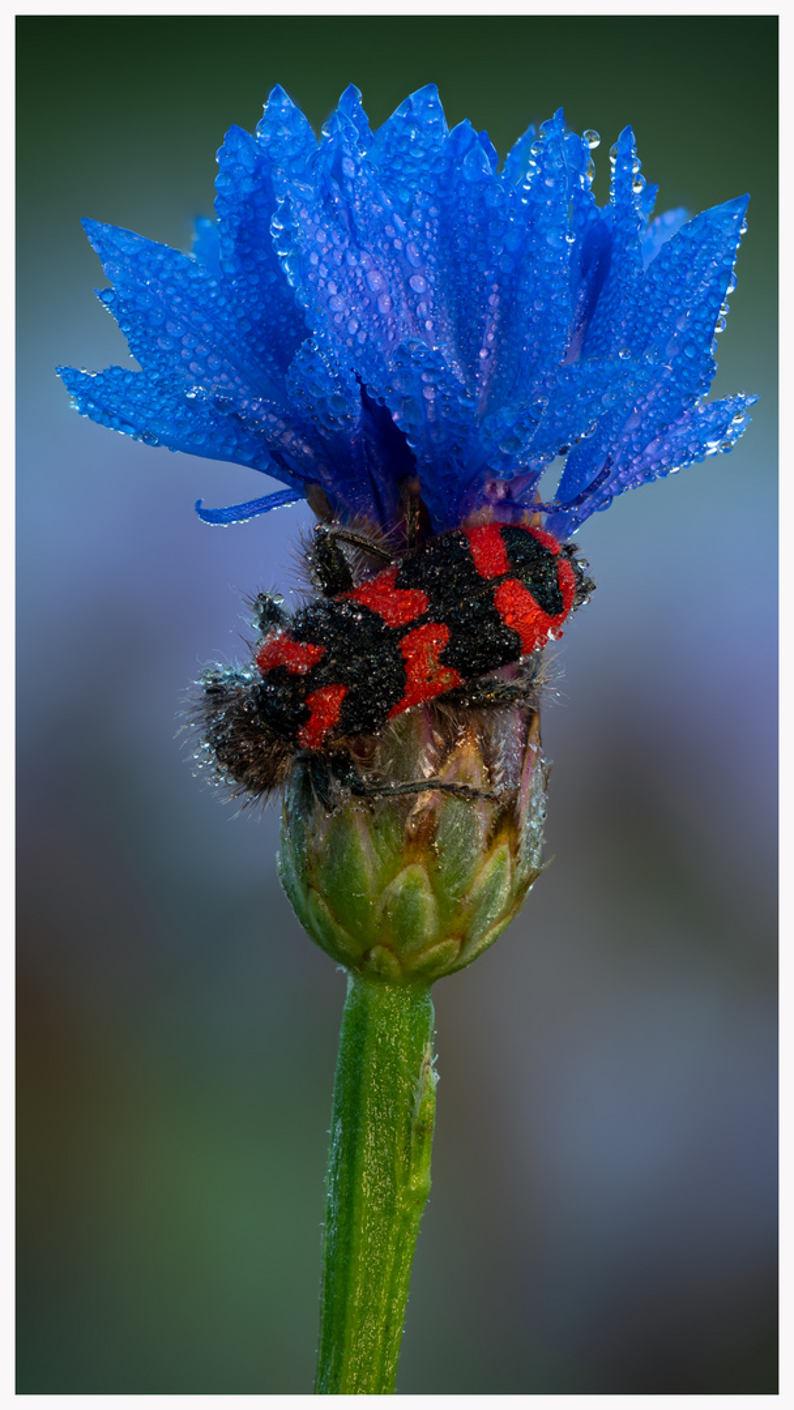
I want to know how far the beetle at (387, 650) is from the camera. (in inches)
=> Roughly 2.2in.
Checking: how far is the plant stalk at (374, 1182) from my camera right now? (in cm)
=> The depth is 5.5cm.
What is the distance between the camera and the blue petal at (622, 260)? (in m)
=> Close to 0.055m.
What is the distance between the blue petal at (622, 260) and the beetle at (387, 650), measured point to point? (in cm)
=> The distance is about 1.5cm.
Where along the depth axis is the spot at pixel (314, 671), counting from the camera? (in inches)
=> Depth: 2.2in.
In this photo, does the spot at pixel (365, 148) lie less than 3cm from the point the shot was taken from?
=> no
